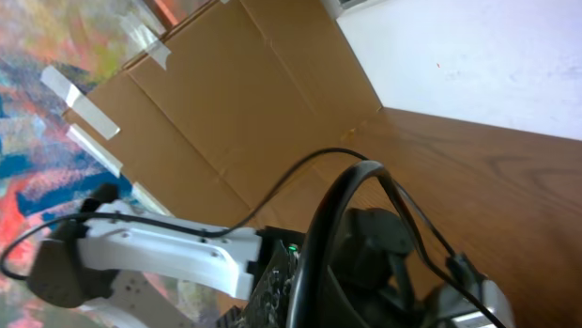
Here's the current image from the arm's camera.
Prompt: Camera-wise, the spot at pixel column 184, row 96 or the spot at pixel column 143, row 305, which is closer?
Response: The spot at pixel column 143, row 305.

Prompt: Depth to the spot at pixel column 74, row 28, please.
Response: Around 79.0 centimetres.

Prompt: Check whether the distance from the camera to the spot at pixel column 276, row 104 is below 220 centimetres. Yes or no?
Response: Yes.

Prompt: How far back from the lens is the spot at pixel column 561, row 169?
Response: Around 52.6 centimetres.

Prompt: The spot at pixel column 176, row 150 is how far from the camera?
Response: Around 94.6 centimetres.

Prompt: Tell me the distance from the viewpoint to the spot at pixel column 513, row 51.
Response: Around 54.4 centimetres.

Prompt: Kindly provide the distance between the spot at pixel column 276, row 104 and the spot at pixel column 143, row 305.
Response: Around 72.6 centimetres.

